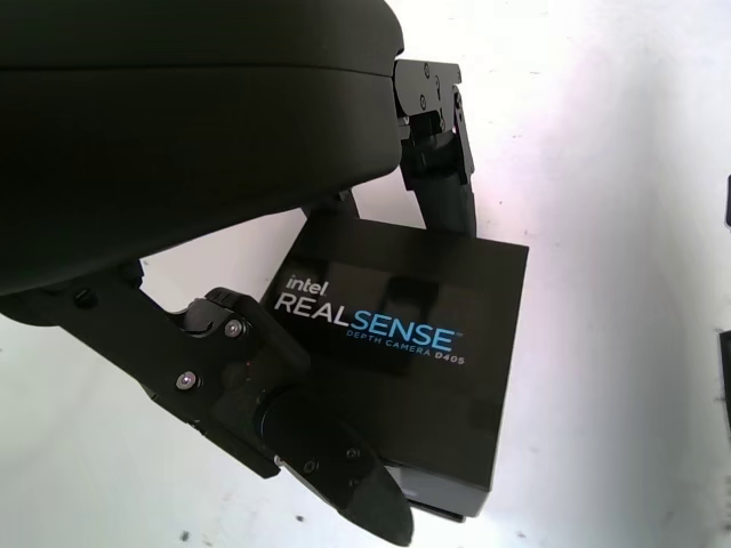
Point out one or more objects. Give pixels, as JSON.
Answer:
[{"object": "box", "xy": [400, 344]}, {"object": "lid", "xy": [388, 309]}]

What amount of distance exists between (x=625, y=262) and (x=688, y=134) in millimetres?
75

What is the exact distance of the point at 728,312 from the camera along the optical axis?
0.19 m

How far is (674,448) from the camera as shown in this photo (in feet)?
0.59

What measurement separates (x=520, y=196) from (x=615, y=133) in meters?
0.06

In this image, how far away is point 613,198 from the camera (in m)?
0.22

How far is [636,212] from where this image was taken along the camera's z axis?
218 millimetres

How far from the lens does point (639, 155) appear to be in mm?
225

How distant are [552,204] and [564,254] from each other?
1.05 inches

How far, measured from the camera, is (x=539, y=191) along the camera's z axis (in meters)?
0.23

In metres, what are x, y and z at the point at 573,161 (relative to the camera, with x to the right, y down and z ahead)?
(0.109, -0.057, 0.232)

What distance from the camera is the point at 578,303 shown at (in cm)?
21.1

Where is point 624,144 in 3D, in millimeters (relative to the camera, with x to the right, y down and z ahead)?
(134, -66, 228)

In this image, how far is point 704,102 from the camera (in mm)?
224

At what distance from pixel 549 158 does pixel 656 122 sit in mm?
55
